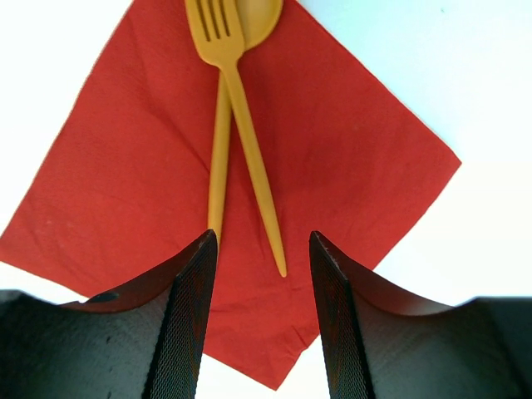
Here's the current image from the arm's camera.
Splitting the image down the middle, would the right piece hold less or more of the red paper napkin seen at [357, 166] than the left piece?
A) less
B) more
B) more
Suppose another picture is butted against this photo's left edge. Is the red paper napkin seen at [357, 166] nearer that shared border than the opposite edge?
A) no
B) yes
A) no
